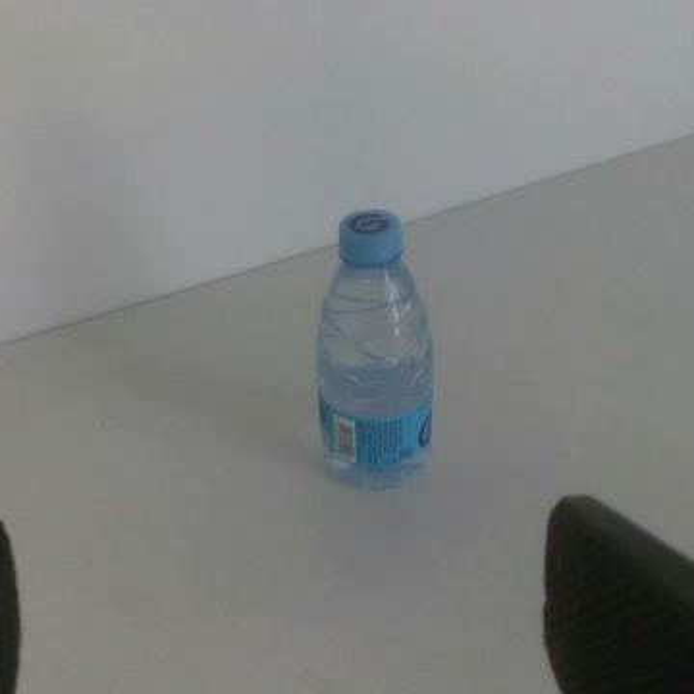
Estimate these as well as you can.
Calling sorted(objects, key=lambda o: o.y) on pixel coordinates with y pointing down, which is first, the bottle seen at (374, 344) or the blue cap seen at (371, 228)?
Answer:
the blue cap
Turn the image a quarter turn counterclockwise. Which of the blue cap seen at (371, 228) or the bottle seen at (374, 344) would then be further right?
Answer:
the bottle
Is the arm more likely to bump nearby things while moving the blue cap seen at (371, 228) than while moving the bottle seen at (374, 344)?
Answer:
no
